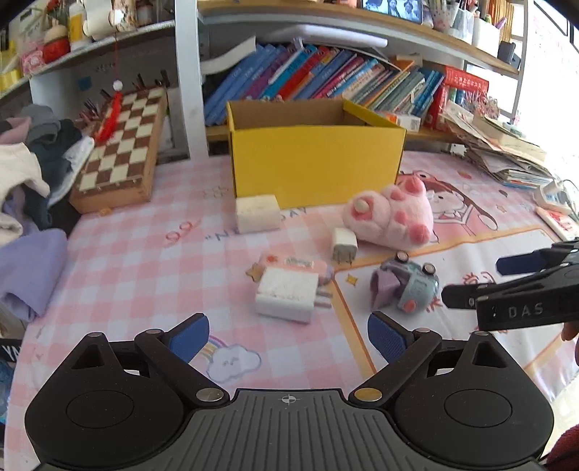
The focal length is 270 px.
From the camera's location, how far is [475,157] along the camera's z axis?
1.897 feet

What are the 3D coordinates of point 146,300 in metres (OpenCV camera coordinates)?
(-0.147, 0.051, 0.245)

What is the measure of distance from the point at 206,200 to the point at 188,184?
7.3 centimetres

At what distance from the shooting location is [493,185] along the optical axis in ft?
1.612

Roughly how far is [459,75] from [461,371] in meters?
0.889

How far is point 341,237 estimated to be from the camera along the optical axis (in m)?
0.285

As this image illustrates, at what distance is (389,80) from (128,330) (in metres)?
0.720

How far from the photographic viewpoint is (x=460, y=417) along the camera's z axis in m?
0.044

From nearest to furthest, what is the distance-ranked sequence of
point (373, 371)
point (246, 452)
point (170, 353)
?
point (246, 452), point (170, 353), point (373, 371)

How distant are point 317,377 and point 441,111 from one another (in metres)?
0.761

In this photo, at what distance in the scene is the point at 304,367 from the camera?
0.202m

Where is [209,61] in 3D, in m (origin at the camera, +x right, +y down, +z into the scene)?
(-0.159, -0.370, 0.418)

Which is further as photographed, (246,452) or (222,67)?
(222,67)

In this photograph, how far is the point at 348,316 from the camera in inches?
9.47

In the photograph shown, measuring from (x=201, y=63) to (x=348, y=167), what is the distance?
14.38 inches

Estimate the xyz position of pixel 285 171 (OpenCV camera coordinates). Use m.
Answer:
(-0.006, -0.098, 0.327)

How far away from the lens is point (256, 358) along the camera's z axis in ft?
0.680

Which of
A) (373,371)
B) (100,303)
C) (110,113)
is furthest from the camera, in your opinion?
(110,113)

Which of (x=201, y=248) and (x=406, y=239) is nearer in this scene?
(x=406, y=239)

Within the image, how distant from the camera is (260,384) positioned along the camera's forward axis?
0.626 ft

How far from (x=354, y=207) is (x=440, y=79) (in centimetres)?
60.7

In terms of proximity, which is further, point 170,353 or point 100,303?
point 100,303

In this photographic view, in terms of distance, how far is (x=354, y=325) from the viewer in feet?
0.764
